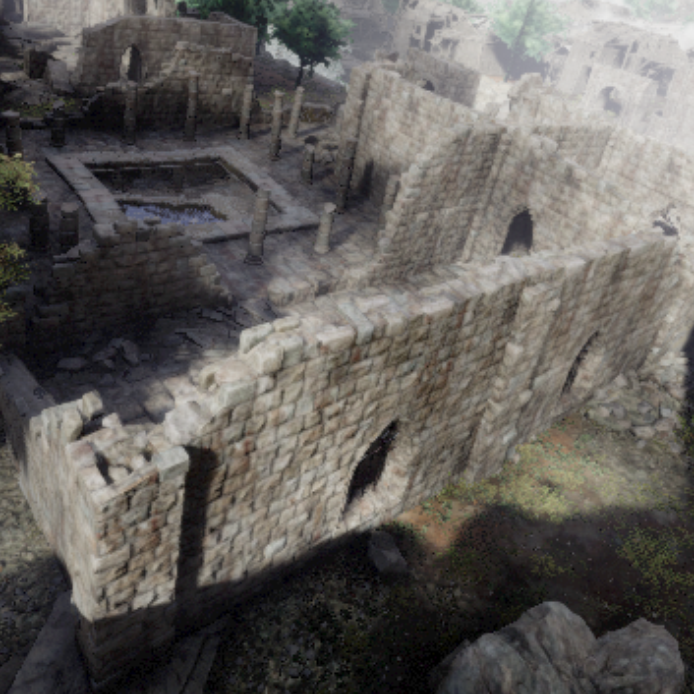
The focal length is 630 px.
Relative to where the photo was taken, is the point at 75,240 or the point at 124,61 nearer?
the point at 75,240

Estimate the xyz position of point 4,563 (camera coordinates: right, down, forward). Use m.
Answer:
(-7.12, 4.35, 15.28)

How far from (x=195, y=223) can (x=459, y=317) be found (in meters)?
18.8

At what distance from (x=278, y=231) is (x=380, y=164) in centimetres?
790

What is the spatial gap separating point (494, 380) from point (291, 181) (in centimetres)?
2177

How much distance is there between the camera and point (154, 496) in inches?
403

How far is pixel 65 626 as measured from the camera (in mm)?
13751

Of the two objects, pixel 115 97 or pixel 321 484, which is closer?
pixel 321 484

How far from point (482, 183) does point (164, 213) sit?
14.6m

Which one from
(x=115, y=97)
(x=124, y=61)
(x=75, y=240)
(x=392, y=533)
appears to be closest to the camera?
(x=392, y=533)

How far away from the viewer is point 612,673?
482 inches

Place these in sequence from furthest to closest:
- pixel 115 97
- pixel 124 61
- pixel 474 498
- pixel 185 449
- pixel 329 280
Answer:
pixel 124 61 > pixel 115 97 > pixel 329 280 > pixel 474 498 > pixel 185 449

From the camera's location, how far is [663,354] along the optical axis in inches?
934

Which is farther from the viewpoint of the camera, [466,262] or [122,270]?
[466,262]

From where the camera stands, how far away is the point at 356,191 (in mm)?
34994

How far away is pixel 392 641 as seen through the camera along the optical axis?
14.4 metres

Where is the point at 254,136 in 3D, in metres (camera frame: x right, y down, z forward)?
(-5.84, -13.51, 39.18)

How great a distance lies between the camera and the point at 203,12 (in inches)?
2412

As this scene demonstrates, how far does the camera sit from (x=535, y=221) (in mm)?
25972

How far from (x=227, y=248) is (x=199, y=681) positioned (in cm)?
1723

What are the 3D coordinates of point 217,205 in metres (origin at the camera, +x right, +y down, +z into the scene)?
(-6.26, -7.08, 30.86)

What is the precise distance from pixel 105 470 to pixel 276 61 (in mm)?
72994

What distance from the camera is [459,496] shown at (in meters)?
17.8
